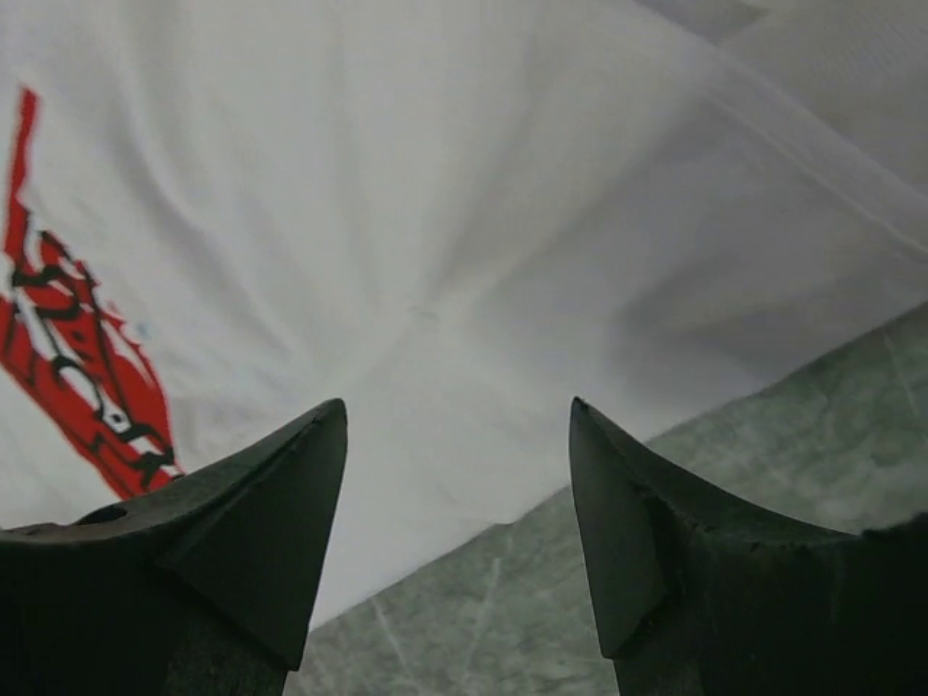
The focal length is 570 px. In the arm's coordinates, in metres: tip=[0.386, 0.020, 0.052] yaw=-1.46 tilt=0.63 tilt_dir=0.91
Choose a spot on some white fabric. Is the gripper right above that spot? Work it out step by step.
White fabric: at (456, 216)
Going straight down, the gripper lands at: (517, 354)
Offset right in the picture ≈ -0.021 m
Offset up in the picture ≈ 0.042 m
Picture right, in the arm's axes = (cos(yaw), sin(yaw)) = (cos(-1.46), sin(-1.46)) = (0.111, -0.994)
Picture up, in the arm's axes = (-sin(yaw), cos(yaw)) = (0.994, 0.111)
Move = offset right × picture right + offset up × picture up = -0.021 × (0.111, -0.994) + 0.042 × (0.994, 0.111) = (0.039, 0.026) m
Goal = tip + move = (0.386, 0.020) + (0.039, 0.026) = (0.425, 0.046) m
Distance to move = √(0.039² + 0.026²) = 0.047 m
Lined up (within 0.02 m)? 0.047 ≥ 0.02, so no
